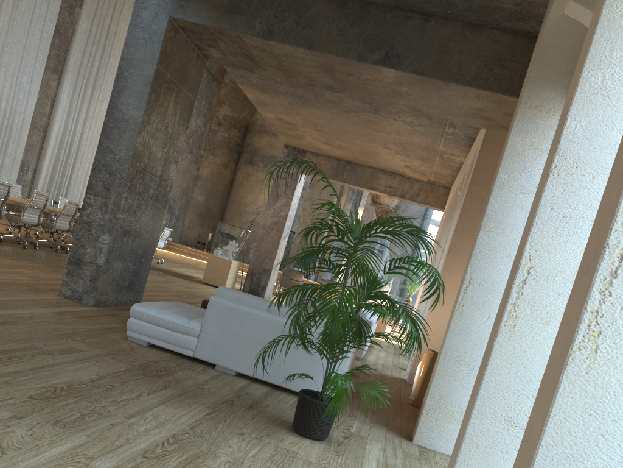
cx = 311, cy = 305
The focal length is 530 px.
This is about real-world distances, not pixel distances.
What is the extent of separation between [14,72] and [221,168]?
14.4 metres

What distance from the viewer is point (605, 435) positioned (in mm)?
1349

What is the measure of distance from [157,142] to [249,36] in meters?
1.61

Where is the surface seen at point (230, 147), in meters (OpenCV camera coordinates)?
(-4.34, -8.49, 28.56)

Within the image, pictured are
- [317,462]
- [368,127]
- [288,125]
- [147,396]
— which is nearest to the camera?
[317,462]

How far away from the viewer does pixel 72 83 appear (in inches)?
661

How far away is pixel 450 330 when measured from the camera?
13.9 feet

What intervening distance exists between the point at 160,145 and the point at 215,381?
3.36 metres

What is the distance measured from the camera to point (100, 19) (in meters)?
17.1

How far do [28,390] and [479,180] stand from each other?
585 centimetres

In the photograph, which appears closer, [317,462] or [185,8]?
[317,462]

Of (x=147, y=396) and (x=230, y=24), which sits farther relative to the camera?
(x=230, y=24)

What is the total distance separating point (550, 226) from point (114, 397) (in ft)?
8.63

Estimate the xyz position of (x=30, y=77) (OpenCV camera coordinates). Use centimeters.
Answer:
(-797, -650, 1517)

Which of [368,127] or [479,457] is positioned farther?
[368,127]

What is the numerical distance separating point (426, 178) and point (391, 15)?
7.38m

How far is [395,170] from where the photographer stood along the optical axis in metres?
12.6

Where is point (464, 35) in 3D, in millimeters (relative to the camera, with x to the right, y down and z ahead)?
(1509, -2666, 5273)

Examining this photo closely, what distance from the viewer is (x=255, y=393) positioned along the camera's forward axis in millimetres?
4388

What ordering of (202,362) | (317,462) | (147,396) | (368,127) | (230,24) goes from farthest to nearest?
(368,127) → (230,24) → (202,362) → (147,396) → (317,462)

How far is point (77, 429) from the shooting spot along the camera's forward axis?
107 inches

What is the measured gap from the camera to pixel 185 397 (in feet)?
12.3

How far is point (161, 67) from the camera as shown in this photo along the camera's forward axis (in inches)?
232
